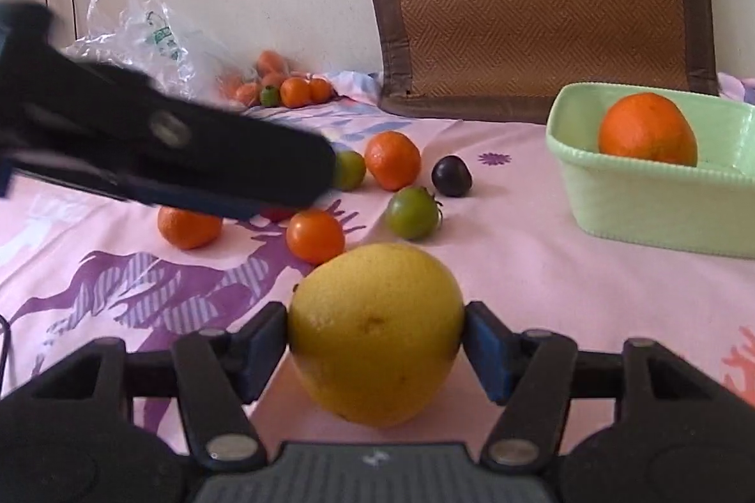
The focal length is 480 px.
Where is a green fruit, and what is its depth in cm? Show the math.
Location: (412, 211)
Edges: (397, 192), (427, 236)
Size in pixels = √((427 − 397)² + (236 − 192)²) = 53 px
True size ≈ 2.9 cm
Depth = focal length × true size ÷ size in pixels = 480 × 2.9 ÷ 53 = 26.3 cm
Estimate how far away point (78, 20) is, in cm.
76.0
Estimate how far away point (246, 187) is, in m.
0.088
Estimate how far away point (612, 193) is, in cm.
21.8
